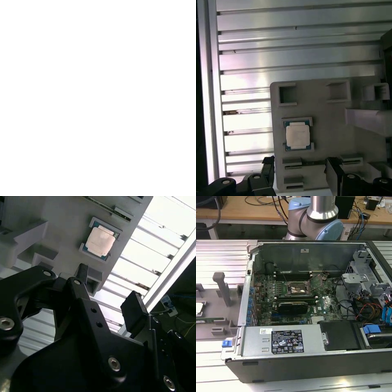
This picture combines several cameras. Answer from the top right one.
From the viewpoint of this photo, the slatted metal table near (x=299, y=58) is three hundred thirty-three millimetres away.
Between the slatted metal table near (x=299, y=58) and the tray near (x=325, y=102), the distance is one hundred millimetres.
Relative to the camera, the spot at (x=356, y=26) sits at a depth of three hundred forty-one millimetres.
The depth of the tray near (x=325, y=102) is three hundred twenty-six millimetres.
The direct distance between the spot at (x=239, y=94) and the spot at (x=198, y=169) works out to one thousand seventy millimetres.
